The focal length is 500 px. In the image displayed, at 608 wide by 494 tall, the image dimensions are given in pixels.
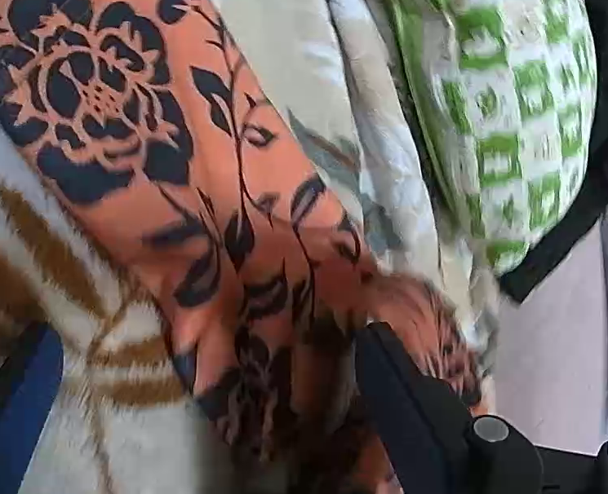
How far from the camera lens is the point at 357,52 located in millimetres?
311

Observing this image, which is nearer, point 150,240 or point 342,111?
point 150,240

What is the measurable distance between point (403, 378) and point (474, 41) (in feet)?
0.98

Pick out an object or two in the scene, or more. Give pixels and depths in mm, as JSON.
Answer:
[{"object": "garment", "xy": [117, 95], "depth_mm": 132}, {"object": "black cloth", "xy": [607, 63], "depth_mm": 471}]

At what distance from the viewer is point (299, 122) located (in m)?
0.25

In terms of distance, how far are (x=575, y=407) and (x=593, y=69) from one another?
46.2cm

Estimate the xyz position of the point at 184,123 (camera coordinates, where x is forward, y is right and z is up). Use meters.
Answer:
(0.156, -0.038, 0.040)

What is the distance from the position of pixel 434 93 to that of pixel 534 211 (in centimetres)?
13.1

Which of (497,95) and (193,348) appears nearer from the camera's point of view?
(193,348)

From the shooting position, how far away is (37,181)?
110 mm

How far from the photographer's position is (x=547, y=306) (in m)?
0.56

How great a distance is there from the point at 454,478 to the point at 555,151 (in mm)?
364

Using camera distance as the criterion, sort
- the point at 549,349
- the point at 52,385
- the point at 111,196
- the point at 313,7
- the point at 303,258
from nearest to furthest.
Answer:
1. the point at 52,385
2. the point at 111,196
3. the point at 303,258
4. the point at 313,7
5. the point at 549,349

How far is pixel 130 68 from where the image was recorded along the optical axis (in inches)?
5.41

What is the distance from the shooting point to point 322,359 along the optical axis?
0.18 m

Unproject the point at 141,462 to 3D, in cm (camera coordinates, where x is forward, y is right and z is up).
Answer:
(12.6, -4.2, -6.1)

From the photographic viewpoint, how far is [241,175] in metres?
0.18

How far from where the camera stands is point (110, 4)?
0.13 metres
